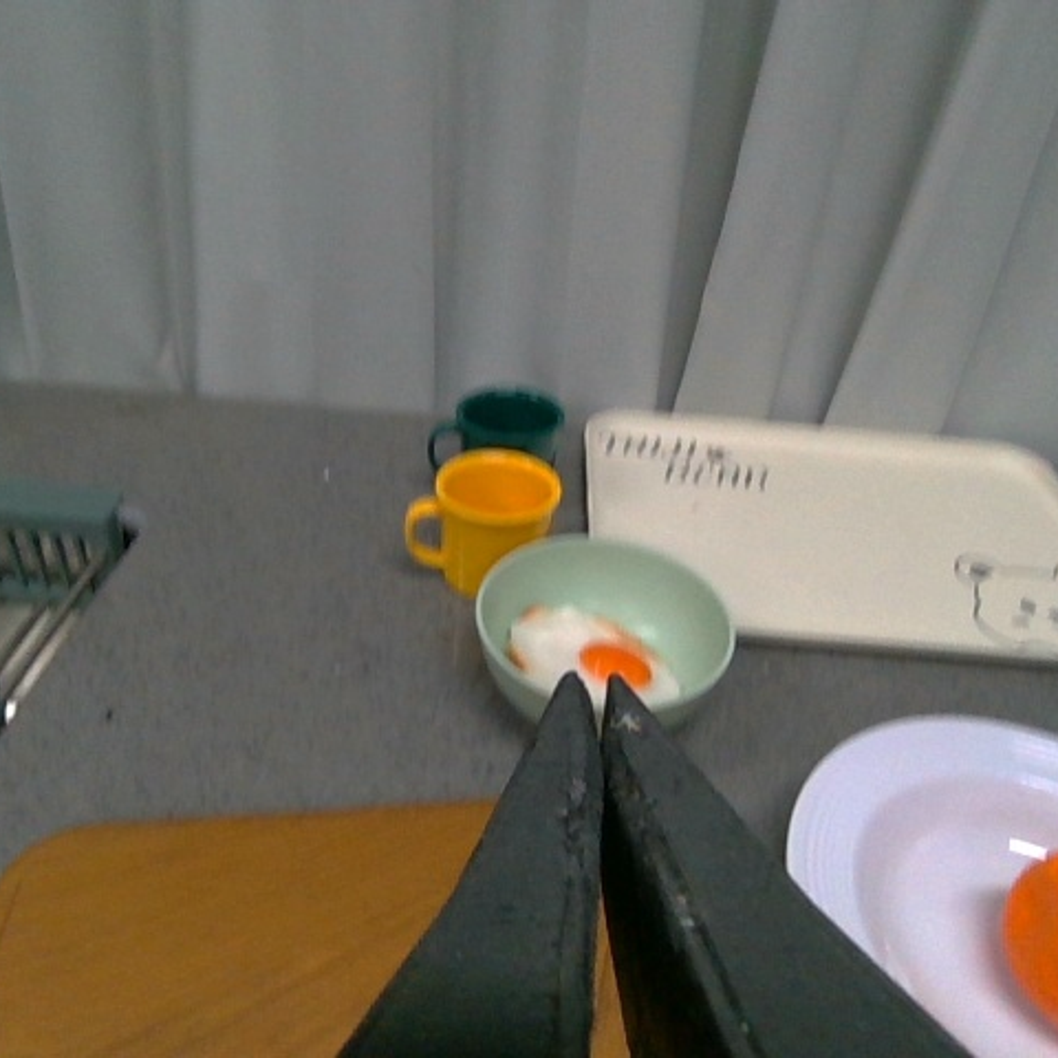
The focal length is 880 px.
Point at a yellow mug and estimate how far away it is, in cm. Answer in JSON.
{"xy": [479, 523], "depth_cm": 51.9}
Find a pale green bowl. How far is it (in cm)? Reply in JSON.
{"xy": [635, 585], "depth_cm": 51.2}
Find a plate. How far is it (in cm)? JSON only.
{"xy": [920, 821], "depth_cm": 41.3}
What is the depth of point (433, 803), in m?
0.41
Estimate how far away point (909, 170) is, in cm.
63.2
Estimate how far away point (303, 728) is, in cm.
45.9
